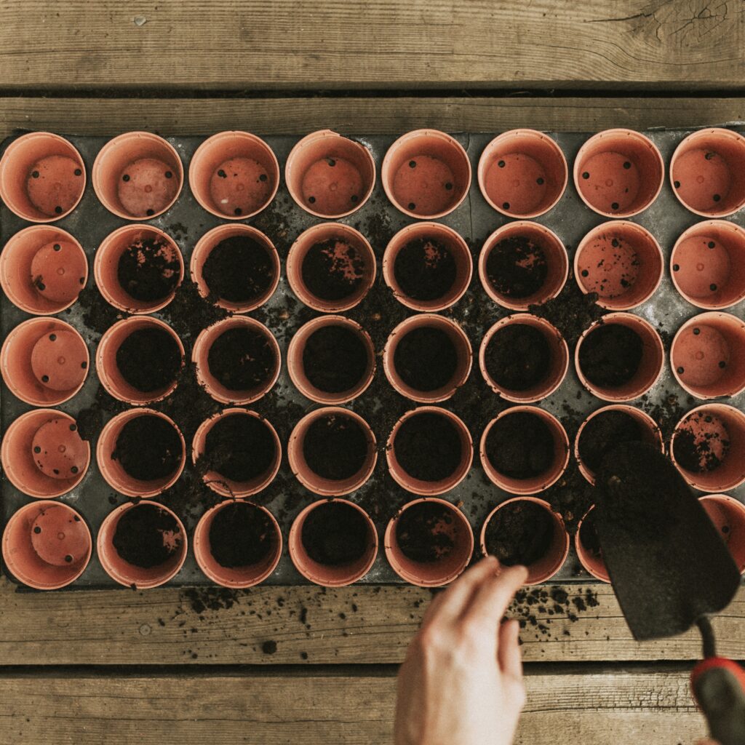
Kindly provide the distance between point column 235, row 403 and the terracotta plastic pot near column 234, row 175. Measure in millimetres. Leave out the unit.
166
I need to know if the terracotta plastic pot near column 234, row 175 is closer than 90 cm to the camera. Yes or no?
Yes
